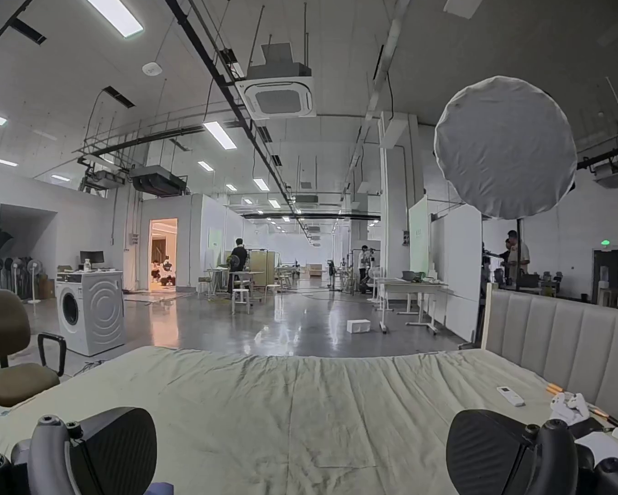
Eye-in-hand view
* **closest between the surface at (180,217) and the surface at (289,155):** The surface at (180,217)
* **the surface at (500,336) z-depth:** 1.1 m
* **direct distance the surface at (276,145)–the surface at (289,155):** 0.5 m
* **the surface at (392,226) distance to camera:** 6.1 m
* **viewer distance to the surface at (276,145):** 7.9 m
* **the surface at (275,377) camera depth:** 0.9 m
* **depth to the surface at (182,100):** 5.4 m
